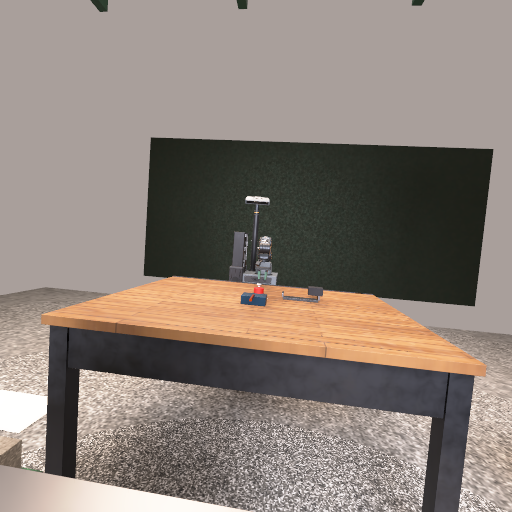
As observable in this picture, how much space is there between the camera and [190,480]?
140.4 centimetres

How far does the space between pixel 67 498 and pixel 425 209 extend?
8037mm

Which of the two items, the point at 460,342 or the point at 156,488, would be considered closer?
the point at 156,488

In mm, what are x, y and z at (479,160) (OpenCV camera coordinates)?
(5352, -2287, 6727)

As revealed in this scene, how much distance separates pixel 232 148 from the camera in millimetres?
7405

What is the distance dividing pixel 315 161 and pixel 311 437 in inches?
258.53

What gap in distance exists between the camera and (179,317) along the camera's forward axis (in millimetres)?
1224

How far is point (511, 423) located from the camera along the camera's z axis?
6.878 ft

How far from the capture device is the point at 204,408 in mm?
2001

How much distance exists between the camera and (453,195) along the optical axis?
22.410 feet

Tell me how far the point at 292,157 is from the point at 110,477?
708.0 centimetres

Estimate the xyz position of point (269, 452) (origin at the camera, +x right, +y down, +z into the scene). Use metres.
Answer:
(0.078, 1.140, 1.630)

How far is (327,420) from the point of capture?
1.968m

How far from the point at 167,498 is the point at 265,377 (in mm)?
708

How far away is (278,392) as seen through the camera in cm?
105.8

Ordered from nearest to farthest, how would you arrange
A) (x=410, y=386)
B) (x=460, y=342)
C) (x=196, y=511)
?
(x=196, y=511) < (x=410, y=386) < (x=460, y=342)

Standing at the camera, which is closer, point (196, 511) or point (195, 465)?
point (196, 511)

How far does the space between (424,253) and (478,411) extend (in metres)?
5.480

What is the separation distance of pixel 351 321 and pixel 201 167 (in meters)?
6.988

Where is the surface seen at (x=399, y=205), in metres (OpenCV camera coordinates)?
(3.568, -1.256, 6.986)

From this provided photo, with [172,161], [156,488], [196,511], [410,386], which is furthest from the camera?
[172,161]

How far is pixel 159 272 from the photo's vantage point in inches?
307.18
